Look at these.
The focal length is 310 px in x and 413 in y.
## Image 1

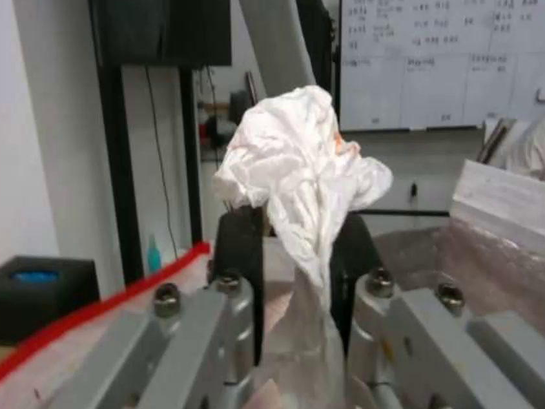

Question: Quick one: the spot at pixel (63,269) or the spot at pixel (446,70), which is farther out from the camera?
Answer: spot at pixel (446,70)

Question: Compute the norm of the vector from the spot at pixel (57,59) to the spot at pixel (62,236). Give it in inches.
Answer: 12

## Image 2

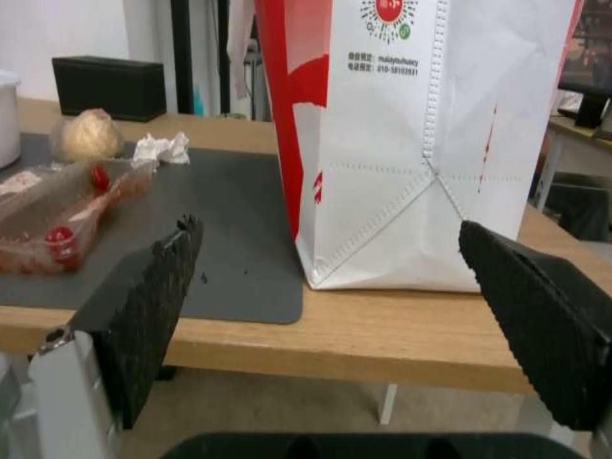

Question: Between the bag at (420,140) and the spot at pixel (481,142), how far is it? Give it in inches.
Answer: 2

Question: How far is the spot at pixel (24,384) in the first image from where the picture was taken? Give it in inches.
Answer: 6

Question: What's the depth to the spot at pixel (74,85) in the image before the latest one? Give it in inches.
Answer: 29

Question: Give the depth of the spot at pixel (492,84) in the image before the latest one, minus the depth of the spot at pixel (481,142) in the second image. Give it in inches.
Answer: 81

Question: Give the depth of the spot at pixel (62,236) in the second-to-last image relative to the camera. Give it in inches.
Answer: 28

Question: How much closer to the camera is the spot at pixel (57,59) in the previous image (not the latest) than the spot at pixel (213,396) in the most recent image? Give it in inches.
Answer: 18

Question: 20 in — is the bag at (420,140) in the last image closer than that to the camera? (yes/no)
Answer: yes

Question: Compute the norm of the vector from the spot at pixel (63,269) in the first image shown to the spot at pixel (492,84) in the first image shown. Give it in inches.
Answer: 108

